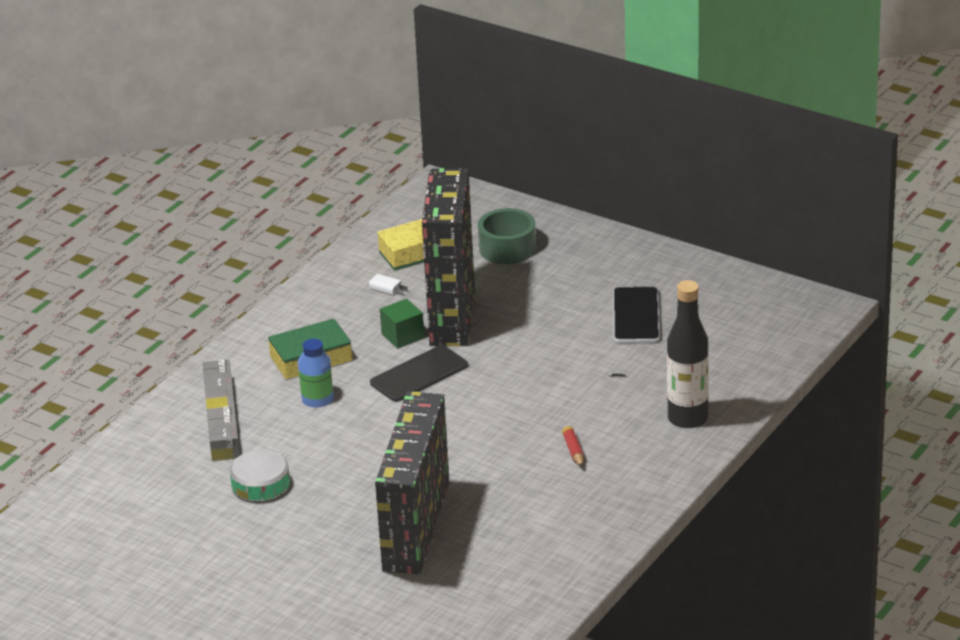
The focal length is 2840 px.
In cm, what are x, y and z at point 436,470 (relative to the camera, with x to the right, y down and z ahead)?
(-6.1, 21.1, 397.3)

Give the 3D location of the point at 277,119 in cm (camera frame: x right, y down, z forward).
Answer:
(-48.0, -47.6, 672.7)

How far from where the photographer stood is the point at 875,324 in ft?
14.576

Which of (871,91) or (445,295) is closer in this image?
(445,295)

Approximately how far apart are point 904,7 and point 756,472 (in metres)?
2.410

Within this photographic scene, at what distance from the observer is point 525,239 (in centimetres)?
453.2

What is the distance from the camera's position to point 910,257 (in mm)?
6195

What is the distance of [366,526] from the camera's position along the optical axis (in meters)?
4.003

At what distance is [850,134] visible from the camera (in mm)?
4283

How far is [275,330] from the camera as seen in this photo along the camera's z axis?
4.418 meters

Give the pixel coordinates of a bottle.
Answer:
(315, 375)

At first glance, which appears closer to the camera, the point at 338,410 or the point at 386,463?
the point at 386,463

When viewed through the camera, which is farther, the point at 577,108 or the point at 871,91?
the point at 871,91

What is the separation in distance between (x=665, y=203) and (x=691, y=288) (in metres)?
0.527

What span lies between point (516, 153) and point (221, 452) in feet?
2.769

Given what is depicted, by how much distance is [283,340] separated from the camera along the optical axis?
4.328 meters

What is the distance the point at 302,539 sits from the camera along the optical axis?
156.87 inches

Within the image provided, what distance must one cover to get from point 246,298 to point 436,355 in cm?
189.7
